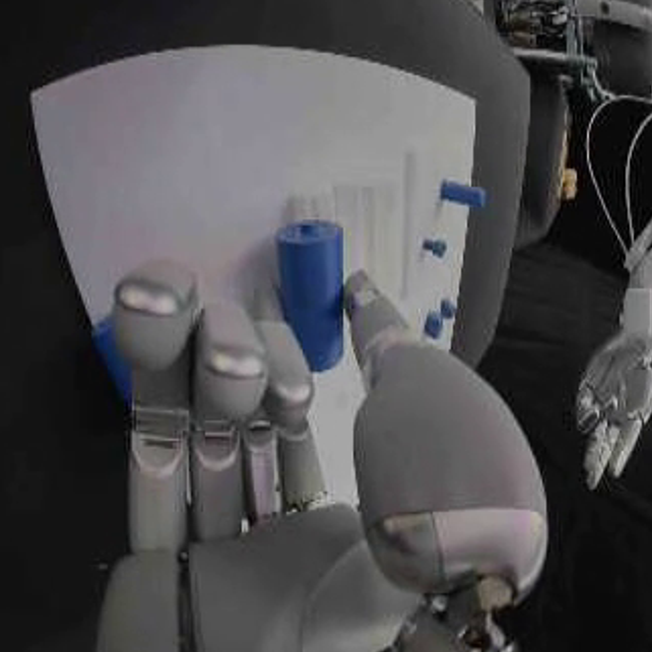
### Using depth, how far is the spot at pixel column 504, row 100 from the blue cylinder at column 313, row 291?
459 millimeters.

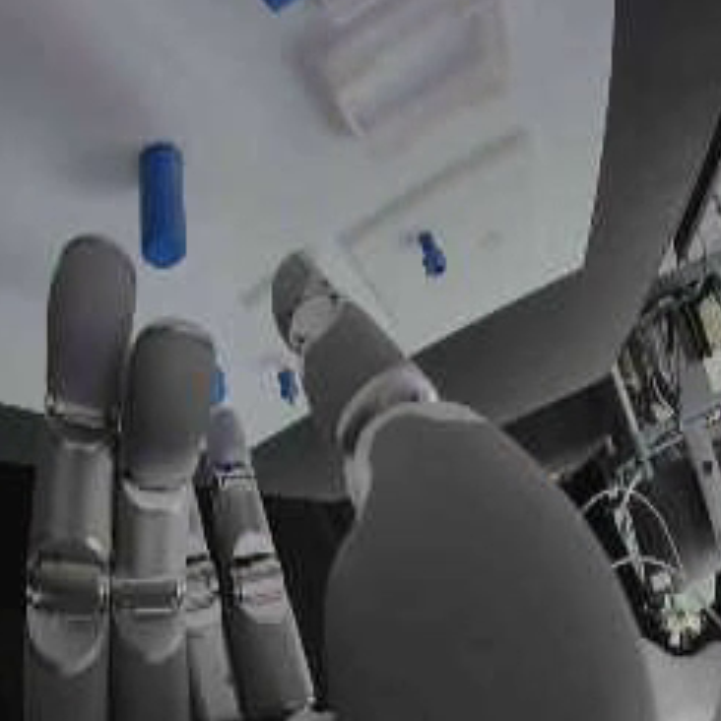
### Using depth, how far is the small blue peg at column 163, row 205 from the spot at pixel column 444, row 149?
132 millimeters.

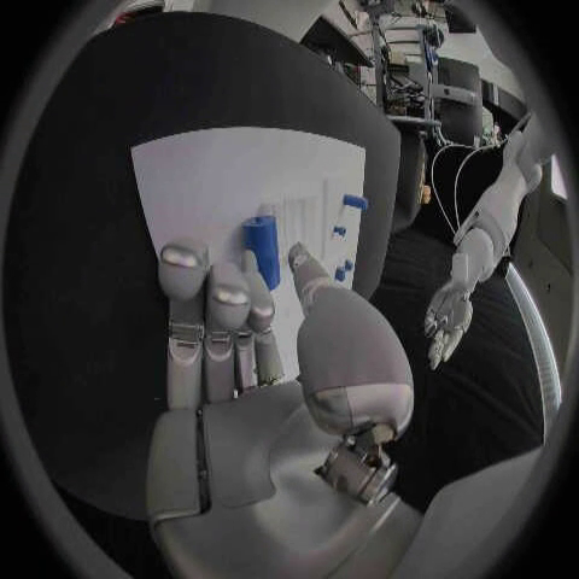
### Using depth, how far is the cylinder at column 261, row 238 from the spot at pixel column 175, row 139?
97 millimeters.

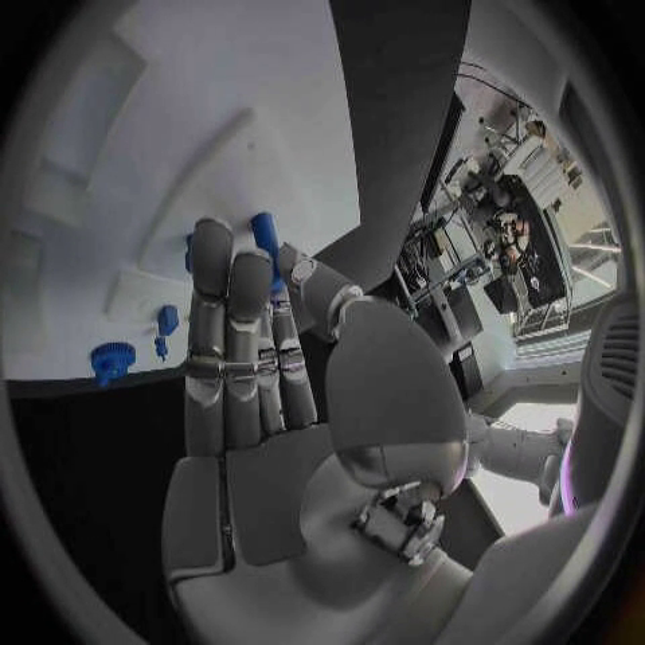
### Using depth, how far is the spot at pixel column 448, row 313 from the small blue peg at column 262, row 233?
1275 millimeters.

